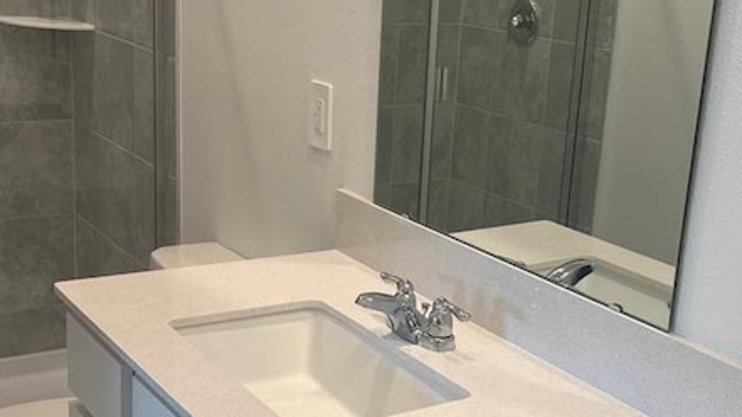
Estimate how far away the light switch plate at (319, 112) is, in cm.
216.8
